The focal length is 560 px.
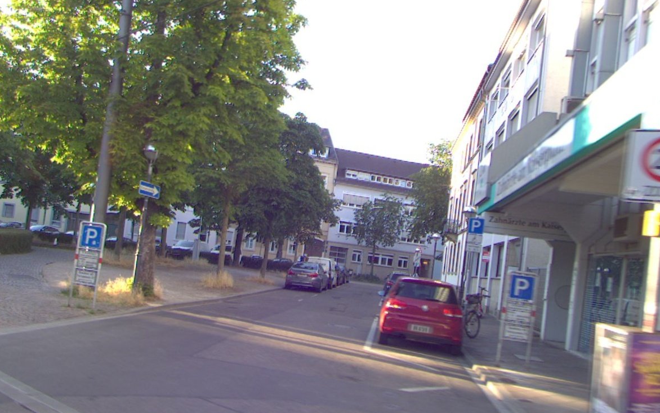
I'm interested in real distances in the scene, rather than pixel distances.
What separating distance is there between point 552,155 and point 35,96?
11360 millimetres

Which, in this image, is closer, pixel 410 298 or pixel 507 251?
pixel 410 298

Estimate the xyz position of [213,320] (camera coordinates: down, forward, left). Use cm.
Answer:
(244, 1216, 262)

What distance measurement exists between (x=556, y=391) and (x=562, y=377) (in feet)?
5.41

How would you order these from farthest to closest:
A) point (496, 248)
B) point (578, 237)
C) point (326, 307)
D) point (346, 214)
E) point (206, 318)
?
1. point (346, 214)
2. point (496, 248)
3. point (326, 307)
4. point (578, 237)
5. point (206, 318)

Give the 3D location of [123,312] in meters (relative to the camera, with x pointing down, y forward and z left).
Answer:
(2.16, 11.43, 4.39)

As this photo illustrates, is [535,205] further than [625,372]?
Yes

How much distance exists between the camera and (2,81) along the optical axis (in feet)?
44.6

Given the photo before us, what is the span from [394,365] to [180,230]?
5790 cm

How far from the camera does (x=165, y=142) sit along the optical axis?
1318 cm

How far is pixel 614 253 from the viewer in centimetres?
1209

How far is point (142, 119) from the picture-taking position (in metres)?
13.2

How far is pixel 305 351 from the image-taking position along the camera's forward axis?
9394mm

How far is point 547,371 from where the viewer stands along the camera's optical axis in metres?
10.3

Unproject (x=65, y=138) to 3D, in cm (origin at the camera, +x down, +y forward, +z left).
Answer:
(-163, 1385, 667)

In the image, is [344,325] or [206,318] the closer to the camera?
[206,318]

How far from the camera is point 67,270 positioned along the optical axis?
62.6 feet

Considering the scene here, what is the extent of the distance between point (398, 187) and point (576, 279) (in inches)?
2302

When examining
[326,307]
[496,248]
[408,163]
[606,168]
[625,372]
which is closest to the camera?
[625,372]

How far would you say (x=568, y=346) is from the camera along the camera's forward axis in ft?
46.4

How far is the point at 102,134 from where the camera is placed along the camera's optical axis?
1318 cm

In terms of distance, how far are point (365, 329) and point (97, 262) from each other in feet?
23.1

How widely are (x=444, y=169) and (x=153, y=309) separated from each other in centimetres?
4704
